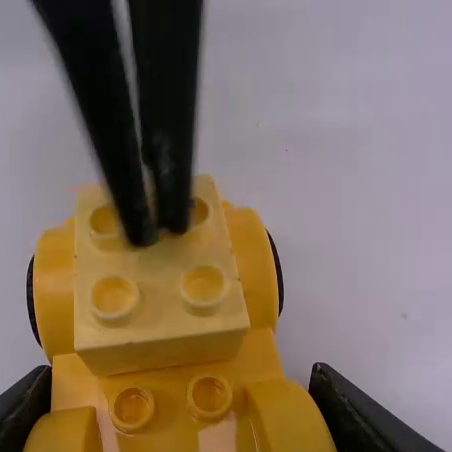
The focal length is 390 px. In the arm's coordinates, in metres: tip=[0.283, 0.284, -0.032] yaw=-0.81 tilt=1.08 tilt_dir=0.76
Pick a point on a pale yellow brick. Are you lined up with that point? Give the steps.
Pale yellow brick: pixel (158, 292)
Where the gripper would land if lowered vertically: (185, 388)
Gap right in the picture: about -0.005 m
Gap up in the picture: about 0.009 m
Picture right, in the arm's axes = (cos(yaw), sin(yaw)) = (cos(-0.81), sin(-0.81)) = (0.689, -0.724)
Picture up, in the arm's axes = (-sin(yaw), cos(yaw)) = (0.724, 0.689)
Move = gap right * picture right + gap up * picture up = -0.005 * (0.689, -0.724) + 0.009 * (0.724, 0.689) = (0.003, 0.010) m
Target = tip + move = (0.283, 0.284) + (0.003, 0.010) = (0.286, 0.294) m
Length of the move = sqrt(0.003^2 + 0.010^2) = 0.010 m
Lined up (within 0.02 m)? 0.010 < 0.02, so yes
